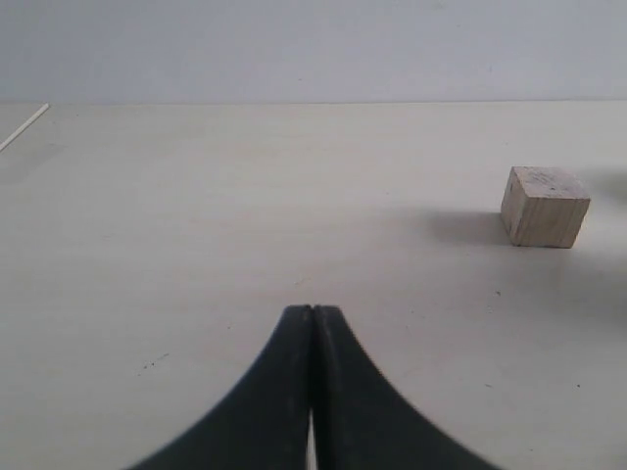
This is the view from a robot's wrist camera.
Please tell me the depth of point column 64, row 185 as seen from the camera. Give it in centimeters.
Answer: 50.1
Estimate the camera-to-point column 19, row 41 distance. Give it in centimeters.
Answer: 61.8
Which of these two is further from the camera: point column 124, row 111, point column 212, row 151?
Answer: point column 124, row 111
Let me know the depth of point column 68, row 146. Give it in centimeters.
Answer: 57.1
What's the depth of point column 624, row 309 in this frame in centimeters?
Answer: 35.3
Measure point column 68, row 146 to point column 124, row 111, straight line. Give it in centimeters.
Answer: 10.7
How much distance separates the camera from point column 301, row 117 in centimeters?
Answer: 63.2
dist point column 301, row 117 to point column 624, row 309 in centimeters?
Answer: 41.7
